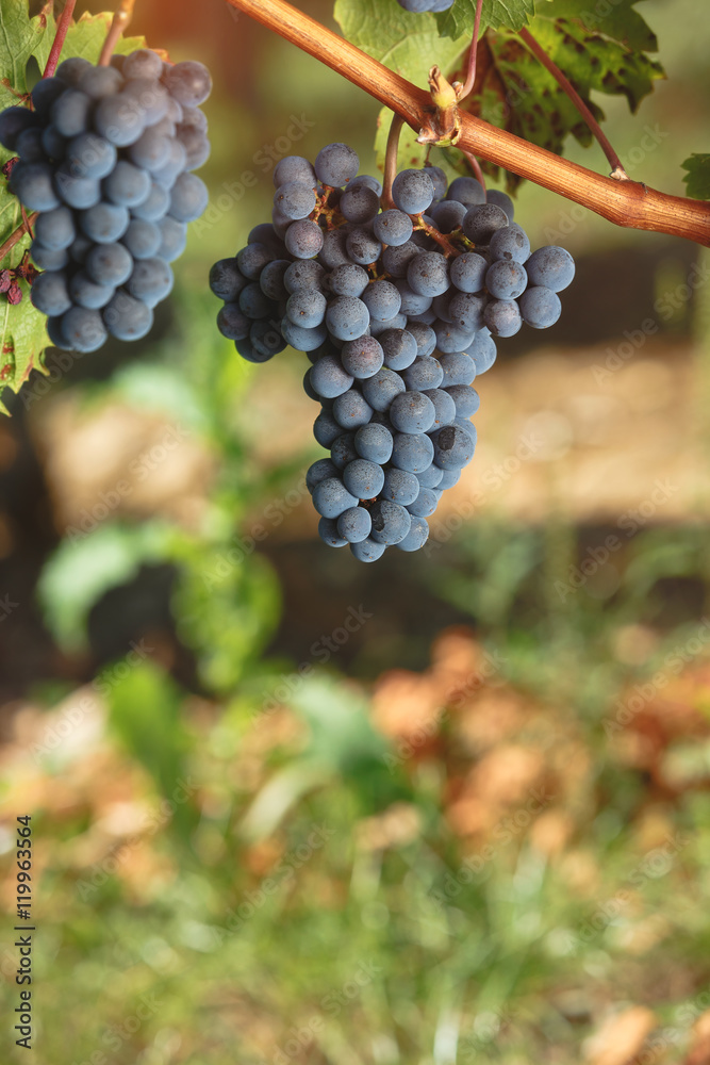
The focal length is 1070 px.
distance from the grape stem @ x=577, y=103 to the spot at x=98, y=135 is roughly 17.1 centimetres
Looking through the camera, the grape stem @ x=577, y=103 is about 38.7 centimetres away.
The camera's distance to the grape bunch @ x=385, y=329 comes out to 37.8 centimetres.
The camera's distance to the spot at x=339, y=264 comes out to 37.0 centimetres.
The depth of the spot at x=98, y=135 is 33.6 centimetres.
